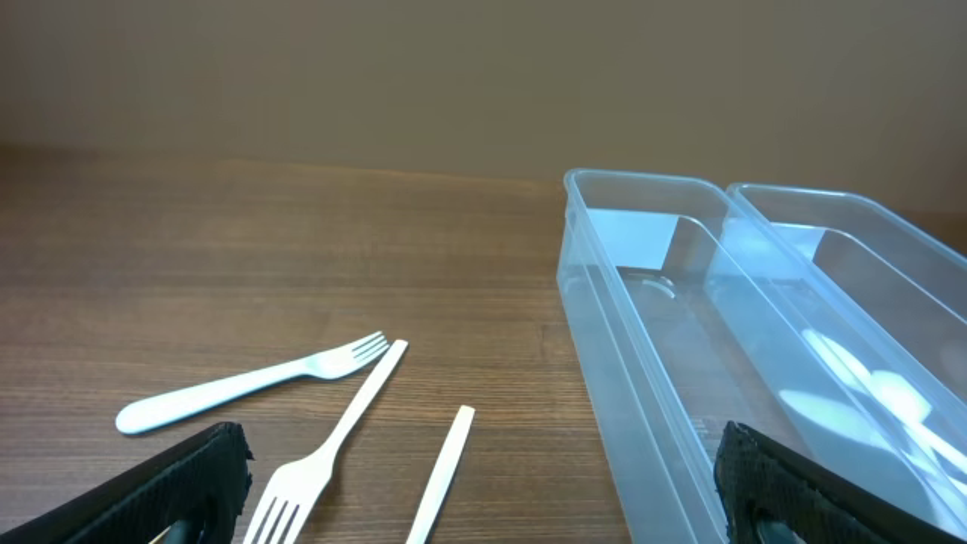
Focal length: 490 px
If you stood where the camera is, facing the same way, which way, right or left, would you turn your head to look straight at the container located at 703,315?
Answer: right
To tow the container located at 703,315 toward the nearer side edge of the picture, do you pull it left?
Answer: no
